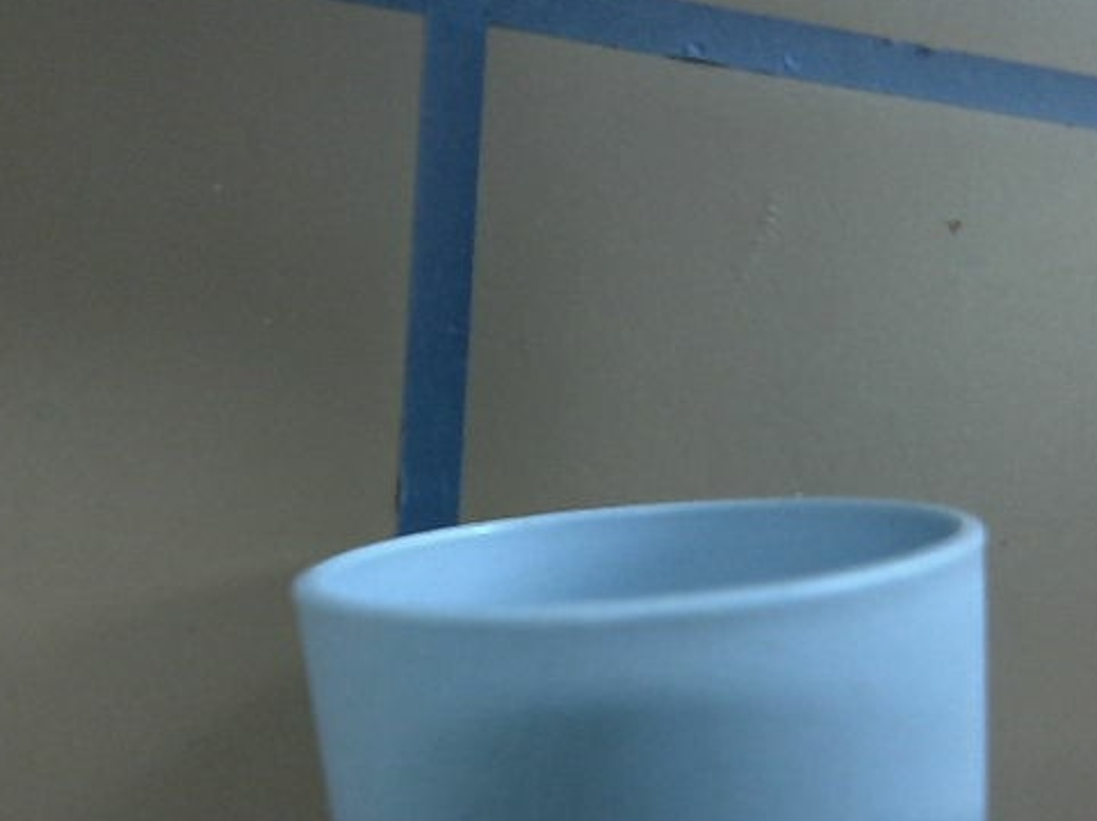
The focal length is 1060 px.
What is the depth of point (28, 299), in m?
0.151
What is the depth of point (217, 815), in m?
0.160
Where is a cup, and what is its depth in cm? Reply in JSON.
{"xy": [653, 756], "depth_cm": 10.7}
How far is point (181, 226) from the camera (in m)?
0.156
